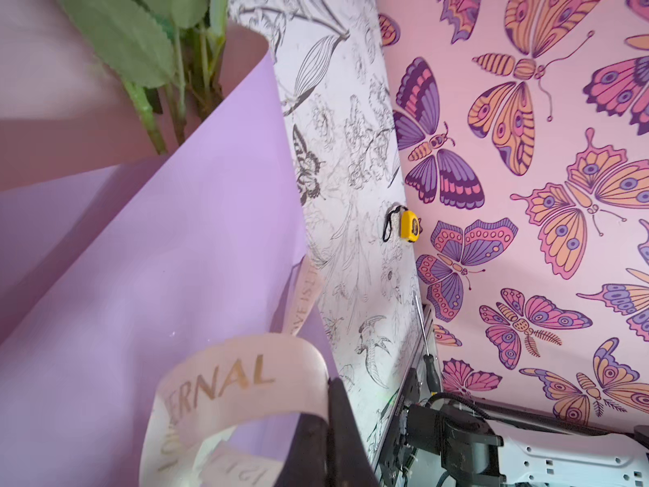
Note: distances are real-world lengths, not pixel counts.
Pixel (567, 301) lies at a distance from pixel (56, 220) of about 31.3 inches.
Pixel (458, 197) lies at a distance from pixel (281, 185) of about 21.1 inches.
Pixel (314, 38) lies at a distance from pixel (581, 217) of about 22.7 inches.
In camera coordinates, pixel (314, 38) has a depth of 13.4 inches.
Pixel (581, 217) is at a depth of 20.6 inches.
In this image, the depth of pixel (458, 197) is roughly 24.5 inches.
